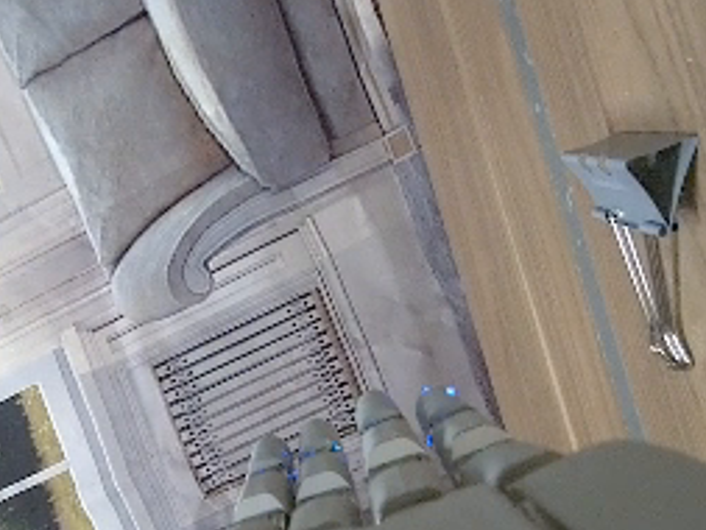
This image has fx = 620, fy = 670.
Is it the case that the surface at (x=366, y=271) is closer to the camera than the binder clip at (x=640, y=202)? nope
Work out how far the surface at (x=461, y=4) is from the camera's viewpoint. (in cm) 47
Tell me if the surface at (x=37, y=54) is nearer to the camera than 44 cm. nope
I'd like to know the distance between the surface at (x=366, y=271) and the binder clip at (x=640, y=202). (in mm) 402
